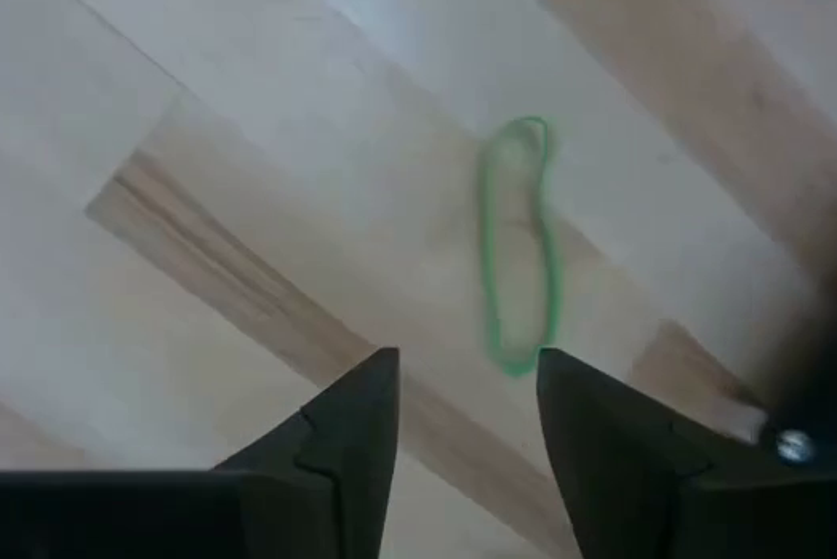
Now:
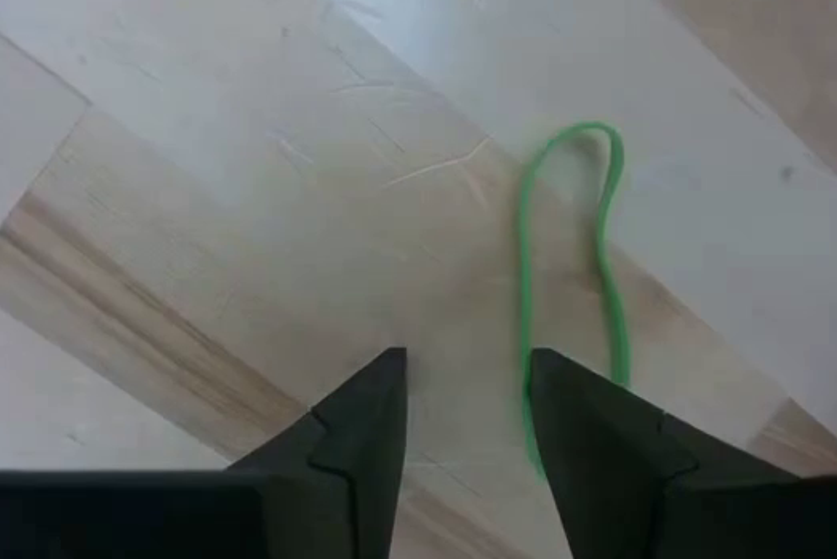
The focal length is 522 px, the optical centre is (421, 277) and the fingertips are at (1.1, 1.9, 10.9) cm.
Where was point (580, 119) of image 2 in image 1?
[523, 113]
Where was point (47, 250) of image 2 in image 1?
[149, 192]
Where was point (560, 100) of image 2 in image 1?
[510, 100]
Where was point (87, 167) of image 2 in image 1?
[181, 135]
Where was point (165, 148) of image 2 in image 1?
[237, 123]
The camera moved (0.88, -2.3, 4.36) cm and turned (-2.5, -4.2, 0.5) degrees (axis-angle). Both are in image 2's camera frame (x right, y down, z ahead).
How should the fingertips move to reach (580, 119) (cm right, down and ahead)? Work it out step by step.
Match in image 1: (523, 113)
Lens distortion: small
Without the rotation = (523, 113) rotated by (2.5, 4.2, -0.5) degrees = (564, 83)
Shift in y = 83 - 119 = -36 px
Pixels from centre = 83 - 277 = -194 px
Depth = (focal length * move down - pixels from centre * move ahead) / shift = (522 * (-2.3) - (-194) * 4.36) / (-36) = (-1200.6 - (-845.84)) / (-36) = -354.76 / (-36) = 9.9 cm
Right of the camera = (x - centre x) * depth / focal length = (580 - 421) * 9.9 / 522 = 3.0 cm
Down from the camera = (y - centre y) * depth / focal length = (119 - 277) * 9.9 / 522 = -3.0 cm
Offset = (right, down, depth) - fingertips = (3.0, -3.0, 9.9) - (1.1, 1.9, 10.9) = (1.9, -4.9, -1.0) cm
Between the fingers? no
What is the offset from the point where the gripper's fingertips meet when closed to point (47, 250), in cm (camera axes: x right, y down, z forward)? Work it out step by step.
Match in image 1: (149, 192)
Lens distortion: small
Without the rotation = (149, 192) rotated by (2.5, 4.2, -0.5) degrees = (193, 174)
Shift in x = 193 - 47 = 146 px
Pixels from centre = 193 - 421 = -228 px
Depth = (focal length * move right - pixels from centre * move ahead) / shift = (522 * 0.88 - (-228) * 4.36) / 146 = (459.36 - (-994.08)) / 146 = 1453.44 / 146 = 10.0 cm
Right of the camera = (x - centre x) * depth / focal length = (47 - 421) * 10.0 / 522 = -7.2 cm
Down from the camera = (y - centre y) * depth / focal length = (250 - 277) * 10.0 / 522 = -0.5 cm
Offset = (right, down, depth) - fingertips = (-7.2, -0.5, 10.0) - (1.1, 1.9, 10.9) = (-8.3, -2.4, -0.9) cm
Between the fingers? no
